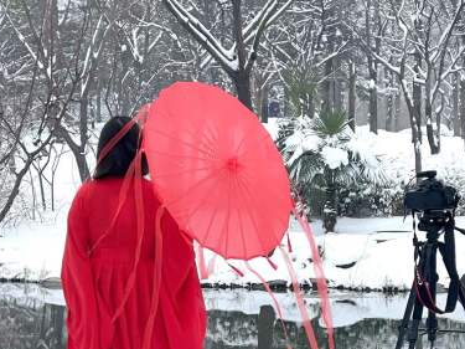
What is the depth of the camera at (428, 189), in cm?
341.4
